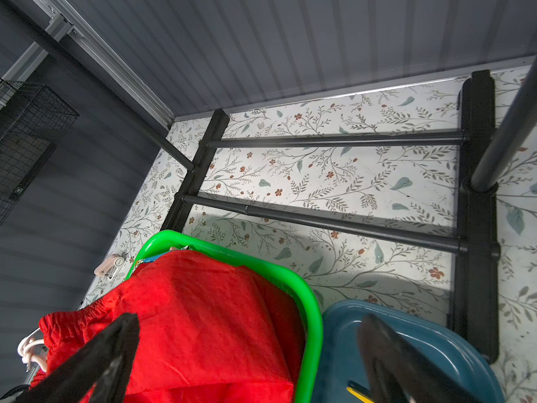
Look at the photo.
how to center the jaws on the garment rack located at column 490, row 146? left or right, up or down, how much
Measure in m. right by 0.249 m; up by 0.028 m
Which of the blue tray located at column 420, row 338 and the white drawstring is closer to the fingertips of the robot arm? the blue tray
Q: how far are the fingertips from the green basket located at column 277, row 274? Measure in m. 0.214 m
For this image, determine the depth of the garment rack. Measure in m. 0.236 m
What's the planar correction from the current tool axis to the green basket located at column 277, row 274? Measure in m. right by 0.033 m; down by 0.132 m
